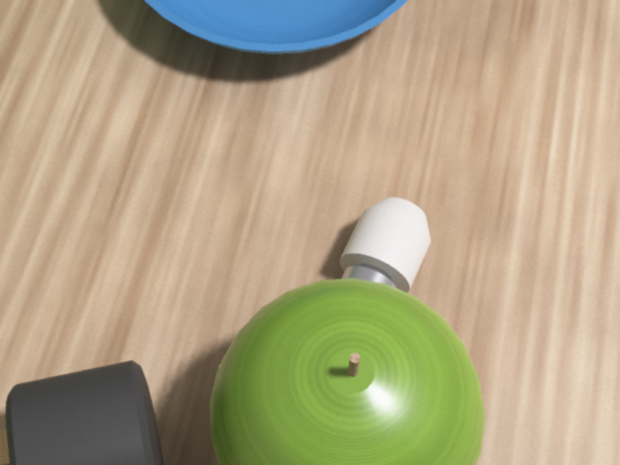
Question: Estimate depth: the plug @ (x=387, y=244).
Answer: ~32.8 centimetres

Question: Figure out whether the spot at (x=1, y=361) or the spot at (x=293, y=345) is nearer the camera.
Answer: The spot at (x=293, y=345)

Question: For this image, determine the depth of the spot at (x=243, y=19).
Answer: ~39.2 centimetres

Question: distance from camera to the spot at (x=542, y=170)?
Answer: ~36.9 centimetres

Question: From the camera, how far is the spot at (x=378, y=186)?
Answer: ~36.5 centimetres

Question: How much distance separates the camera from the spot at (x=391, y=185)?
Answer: ~36.5 centimetres

